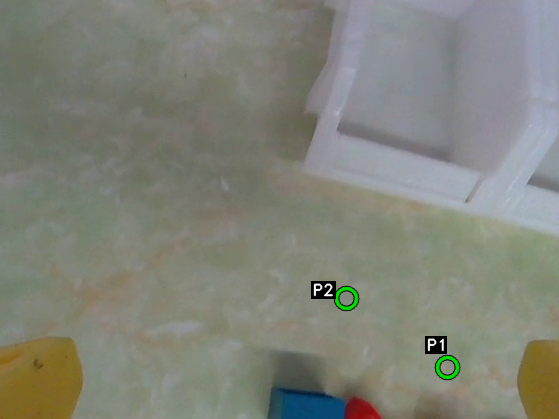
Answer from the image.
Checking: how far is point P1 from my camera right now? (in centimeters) About 27.4 cm
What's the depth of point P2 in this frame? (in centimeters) About 27.2 cm
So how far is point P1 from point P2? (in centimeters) About 7.7 cm
